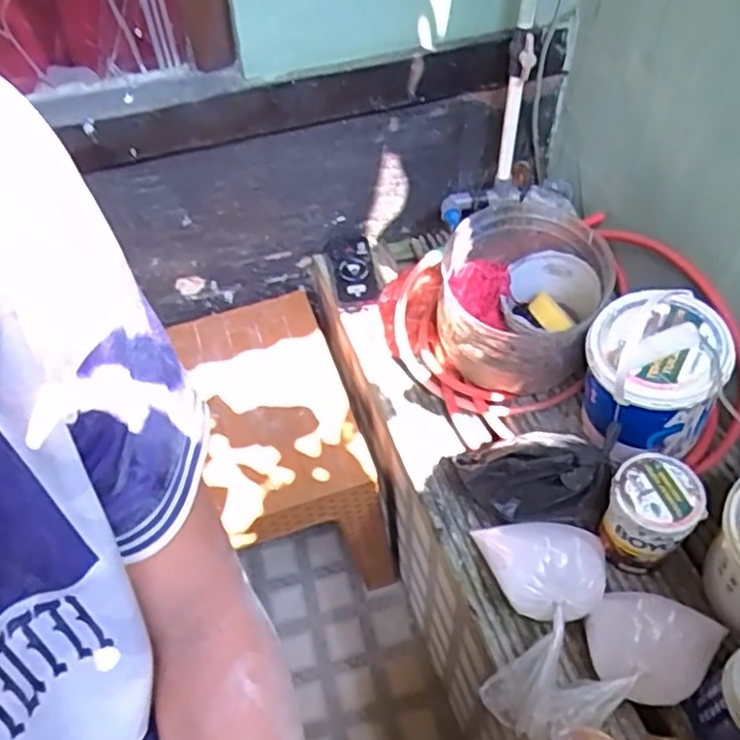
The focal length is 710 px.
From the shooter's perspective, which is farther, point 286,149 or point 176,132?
point 286,149

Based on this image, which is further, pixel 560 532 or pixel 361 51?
pixel 361 51

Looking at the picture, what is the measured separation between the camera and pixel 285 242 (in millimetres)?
1298

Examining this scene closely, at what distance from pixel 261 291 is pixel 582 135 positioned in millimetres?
653

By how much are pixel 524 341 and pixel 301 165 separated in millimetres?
486

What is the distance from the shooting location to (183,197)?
1117 mm

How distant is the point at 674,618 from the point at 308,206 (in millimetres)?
853

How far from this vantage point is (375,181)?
4.098 feet

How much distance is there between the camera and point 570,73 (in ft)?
4.084

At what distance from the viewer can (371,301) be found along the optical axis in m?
1.232

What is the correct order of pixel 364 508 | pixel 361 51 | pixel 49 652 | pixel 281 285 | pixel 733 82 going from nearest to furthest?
pixel 49 652 < pixel 733 82 < pixel 361 51 < pixel 364 508 < pixel 281 285

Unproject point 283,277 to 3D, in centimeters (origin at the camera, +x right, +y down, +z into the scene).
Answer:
(-16.7, -17.8, 136.1)

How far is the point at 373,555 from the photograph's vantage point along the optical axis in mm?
1428

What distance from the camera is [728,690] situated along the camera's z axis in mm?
748

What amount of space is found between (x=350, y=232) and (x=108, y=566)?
106.2 centimetres

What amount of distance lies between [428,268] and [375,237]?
0.562ft

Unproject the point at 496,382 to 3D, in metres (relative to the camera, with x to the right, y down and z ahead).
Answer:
(0.193, 0.018, 1.079)

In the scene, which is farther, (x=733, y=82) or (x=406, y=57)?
(x=406, y=57)

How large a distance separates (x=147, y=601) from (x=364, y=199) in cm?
102.1

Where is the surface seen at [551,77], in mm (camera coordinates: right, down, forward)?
(302, -488, 1176)

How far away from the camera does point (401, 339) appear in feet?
3.889

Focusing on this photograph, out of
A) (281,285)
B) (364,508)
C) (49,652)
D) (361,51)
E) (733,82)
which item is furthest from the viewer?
(281,285)

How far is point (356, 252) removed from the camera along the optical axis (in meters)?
1.301
